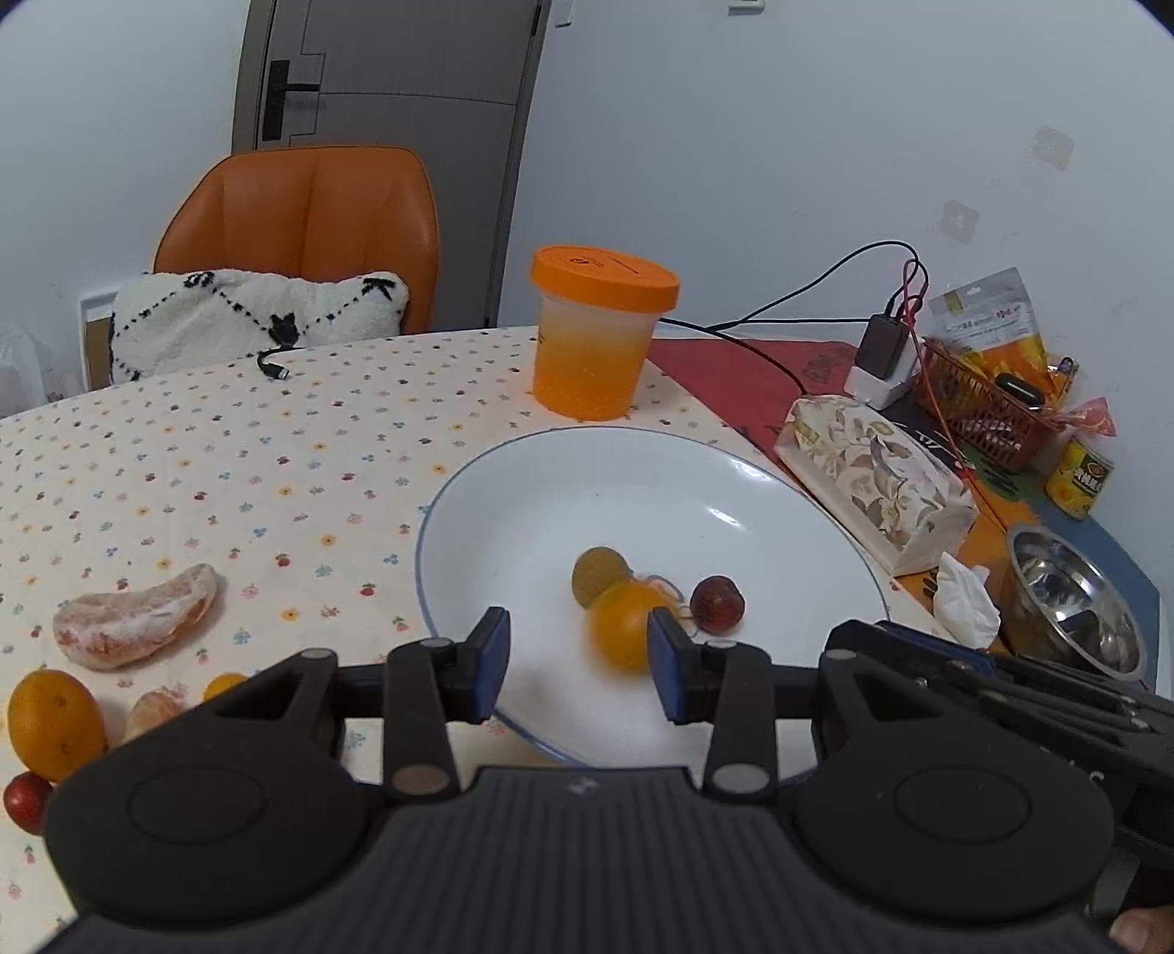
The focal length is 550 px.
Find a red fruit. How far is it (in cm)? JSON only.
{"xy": [715, 604], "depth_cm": 22.5}
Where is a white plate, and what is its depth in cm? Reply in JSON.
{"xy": [687, 511], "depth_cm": 28.7}
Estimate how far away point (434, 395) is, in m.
0.373
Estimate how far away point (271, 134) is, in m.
1.050
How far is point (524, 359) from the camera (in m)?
0.443
